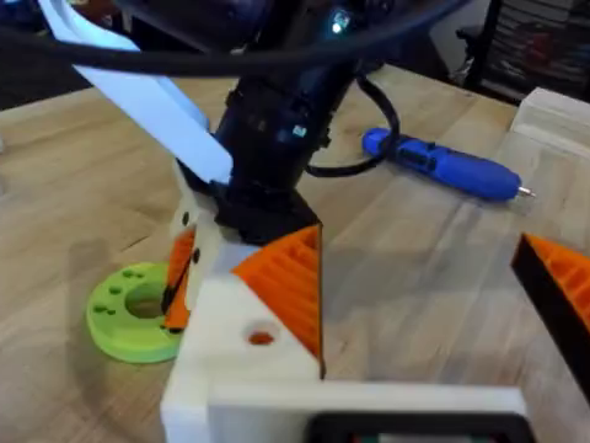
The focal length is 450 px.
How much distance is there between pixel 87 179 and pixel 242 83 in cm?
31.9

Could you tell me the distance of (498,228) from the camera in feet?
1.65

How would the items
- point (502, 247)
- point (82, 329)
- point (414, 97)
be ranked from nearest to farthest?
point (82, 329)
point (502, 247)
point (414, 97)

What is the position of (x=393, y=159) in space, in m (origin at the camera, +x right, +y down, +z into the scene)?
(0.131, -0.082, 0.589)

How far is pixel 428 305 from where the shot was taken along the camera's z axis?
1.275 ft

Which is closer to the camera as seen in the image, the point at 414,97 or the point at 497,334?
the point at 497,334

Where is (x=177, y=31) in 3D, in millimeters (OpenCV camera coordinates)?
(-55, -90, 215)

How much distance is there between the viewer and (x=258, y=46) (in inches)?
8.93

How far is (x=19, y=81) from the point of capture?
2.48 meters

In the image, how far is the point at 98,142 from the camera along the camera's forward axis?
0.55 m

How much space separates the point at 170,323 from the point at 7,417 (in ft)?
0.35

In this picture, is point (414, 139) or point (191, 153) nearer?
point (191, 153)

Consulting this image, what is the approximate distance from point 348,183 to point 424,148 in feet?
0.38

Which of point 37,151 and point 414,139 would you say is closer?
point 37,151

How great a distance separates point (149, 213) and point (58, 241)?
0.08 meters

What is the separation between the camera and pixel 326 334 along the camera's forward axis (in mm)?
350

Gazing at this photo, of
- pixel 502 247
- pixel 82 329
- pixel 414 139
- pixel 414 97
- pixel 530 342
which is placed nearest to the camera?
pixel 82 329

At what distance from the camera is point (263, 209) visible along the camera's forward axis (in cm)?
23.1

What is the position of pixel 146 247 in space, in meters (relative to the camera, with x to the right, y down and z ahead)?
(-0.133, 0.024, 0.408)

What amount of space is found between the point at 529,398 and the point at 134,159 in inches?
18.15

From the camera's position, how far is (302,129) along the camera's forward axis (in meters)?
0.23

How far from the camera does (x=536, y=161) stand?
658mm

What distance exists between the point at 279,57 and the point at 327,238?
315 millimetres
